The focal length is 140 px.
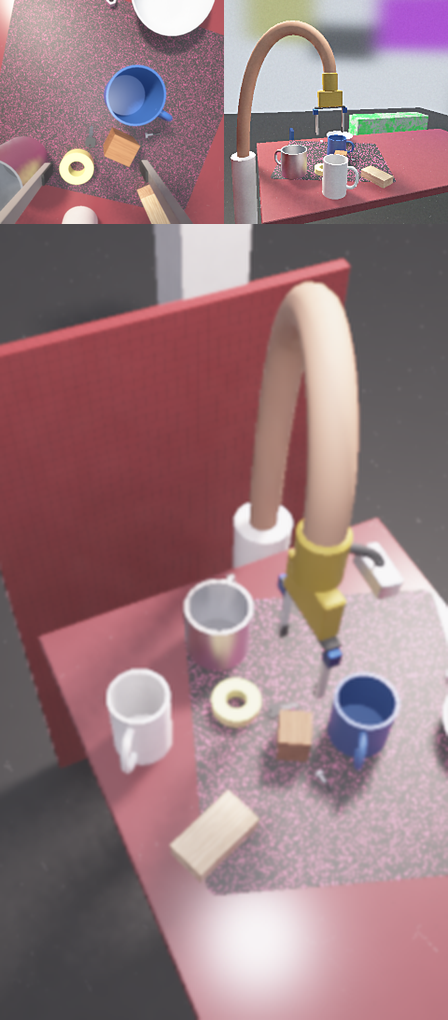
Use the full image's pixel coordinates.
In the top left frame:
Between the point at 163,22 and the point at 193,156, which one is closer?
the point at 163,22

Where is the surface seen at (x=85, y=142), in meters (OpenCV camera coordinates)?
(-0.055, 0.063, 0.271)

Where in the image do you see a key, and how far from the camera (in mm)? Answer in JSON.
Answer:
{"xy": [90, 139], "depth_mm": 268}

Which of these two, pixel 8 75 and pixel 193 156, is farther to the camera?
pixel 193 156

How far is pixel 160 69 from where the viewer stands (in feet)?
0.88

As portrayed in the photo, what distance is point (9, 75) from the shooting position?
9.43 inches

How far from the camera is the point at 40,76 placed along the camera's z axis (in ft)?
0.81

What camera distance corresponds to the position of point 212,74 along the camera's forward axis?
279 mm

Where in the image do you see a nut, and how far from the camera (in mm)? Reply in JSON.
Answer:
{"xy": [111, 4], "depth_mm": 234}

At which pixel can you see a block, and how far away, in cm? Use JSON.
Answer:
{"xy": [120, 147], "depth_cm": 22.8}

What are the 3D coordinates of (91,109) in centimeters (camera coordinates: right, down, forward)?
(-4.1, -0.6, 26.3)

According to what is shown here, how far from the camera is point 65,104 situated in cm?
25.7

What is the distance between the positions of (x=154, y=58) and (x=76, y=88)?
0.16 m

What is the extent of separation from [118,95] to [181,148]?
173mm

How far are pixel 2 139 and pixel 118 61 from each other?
0.894ft

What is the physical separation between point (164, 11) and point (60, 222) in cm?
47.2

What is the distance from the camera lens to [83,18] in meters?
0.24

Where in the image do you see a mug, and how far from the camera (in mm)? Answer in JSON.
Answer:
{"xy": [136, 95], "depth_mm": 265}

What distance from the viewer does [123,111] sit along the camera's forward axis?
0.874 ft

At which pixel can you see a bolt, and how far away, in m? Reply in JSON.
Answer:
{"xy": [151, 134], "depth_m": 0.274}

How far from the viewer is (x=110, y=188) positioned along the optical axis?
0.29 meters
